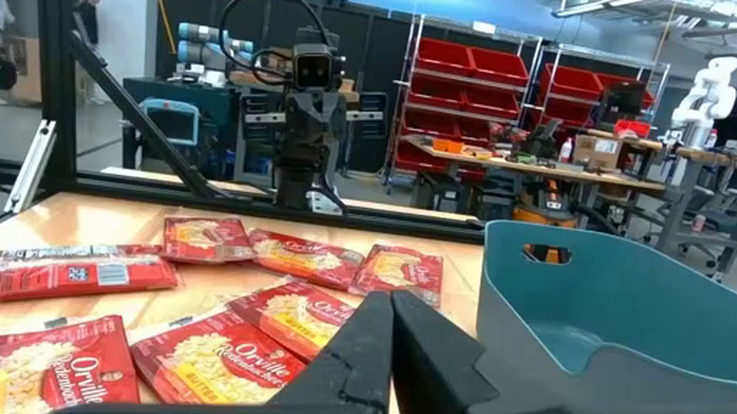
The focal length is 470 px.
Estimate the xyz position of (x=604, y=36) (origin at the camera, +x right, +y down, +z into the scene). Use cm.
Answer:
(229.4, -166.1, 471.9)

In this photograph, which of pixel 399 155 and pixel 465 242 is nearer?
pixel 465 242

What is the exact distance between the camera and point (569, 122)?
166.90 inches

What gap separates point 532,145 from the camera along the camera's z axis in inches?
134.31

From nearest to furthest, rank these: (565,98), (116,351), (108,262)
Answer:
1. (116,351)
2. (108,262)
3. (565,98)

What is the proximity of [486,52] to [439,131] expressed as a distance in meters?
0.782

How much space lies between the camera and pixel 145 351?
1.126 feet

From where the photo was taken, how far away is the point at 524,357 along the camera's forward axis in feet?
1.210

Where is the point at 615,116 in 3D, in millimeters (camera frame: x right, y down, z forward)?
(2131, -776, 4156)

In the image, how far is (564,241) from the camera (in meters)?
0.507

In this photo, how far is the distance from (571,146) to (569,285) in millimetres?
3262

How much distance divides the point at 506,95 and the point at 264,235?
3856 mm

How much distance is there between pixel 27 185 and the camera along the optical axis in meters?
0.592

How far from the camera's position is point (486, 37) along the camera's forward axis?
425.4 centimetres

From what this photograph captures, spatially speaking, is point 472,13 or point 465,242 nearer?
point 465,242

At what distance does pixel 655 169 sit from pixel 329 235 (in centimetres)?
373.4

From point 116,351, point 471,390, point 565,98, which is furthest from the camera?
point 565,98

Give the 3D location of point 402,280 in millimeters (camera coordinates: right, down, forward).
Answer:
(39, 88, 555)

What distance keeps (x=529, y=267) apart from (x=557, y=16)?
15.872ft

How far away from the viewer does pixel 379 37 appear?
3.950 meters

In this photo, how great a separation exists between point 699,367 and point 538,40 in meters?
4.353

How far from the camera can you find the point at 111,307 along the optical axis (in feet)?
1.339

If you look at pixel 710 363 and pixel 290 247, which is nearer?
pixel 710 363
